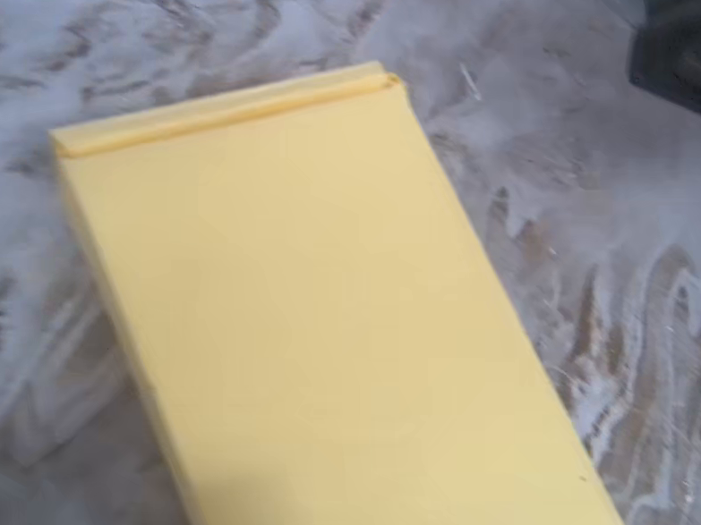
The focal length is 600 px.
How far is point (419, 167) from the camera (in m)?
0.180
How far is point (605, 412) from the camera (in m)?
0.232
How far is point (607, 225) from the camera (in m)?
0.262
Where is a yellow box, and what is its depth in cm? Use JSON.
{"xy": [386, 478], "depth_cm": 14.6}
